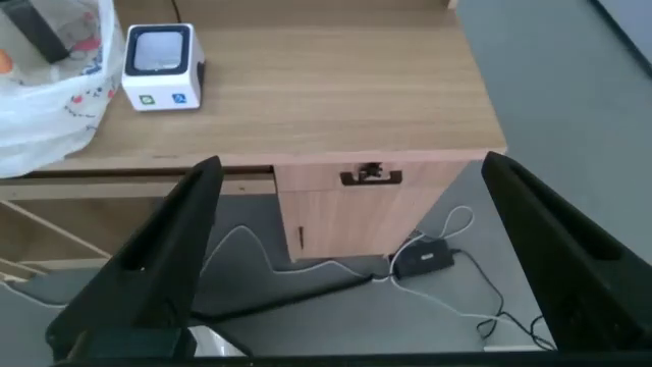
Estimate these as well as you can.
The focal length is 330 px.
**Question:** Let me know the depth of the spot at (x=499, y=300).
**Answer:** About 108.2 cm.

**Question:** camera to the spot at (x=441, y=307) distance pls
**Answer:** About 106.7 cm.

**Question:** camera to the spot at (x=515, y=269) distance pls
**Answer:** About 112.1 cm.

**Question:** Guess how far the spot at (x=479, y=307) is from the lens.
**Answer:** About 106.7 cm.

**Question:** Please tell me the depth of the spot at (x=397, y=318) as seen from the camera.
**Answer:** About 104.7 cm.

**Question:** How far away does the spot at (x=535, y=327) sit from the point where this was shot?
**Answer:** About 104.4 cm.

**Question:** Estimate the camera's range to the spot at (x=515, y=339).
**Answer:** About 102.5 cm.

